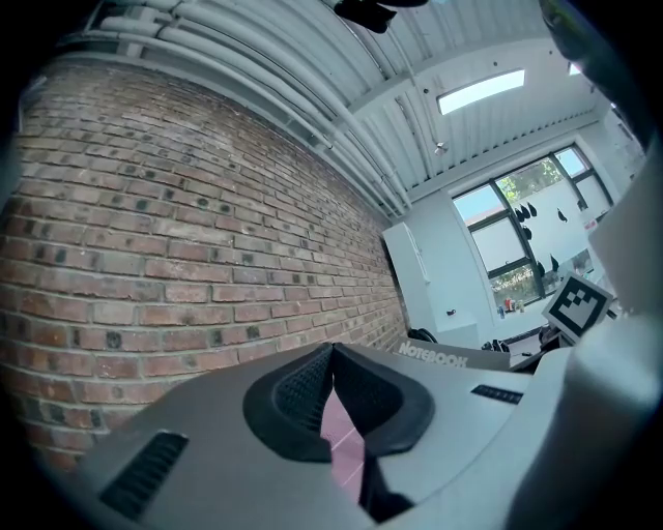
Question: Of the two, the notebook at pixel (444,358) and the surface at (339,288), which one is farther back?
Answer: The surface at (339,288) is more distant.

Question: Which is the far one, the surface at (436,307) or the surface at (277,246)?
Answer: Looks like the surface at (436,307).

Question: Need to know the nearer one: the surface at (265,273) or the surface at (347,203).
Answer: Closer: the surface at (265,273)

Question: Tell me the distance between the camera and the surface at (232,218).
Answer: The camera is 48.3 centimetres from the surface at (232,218).

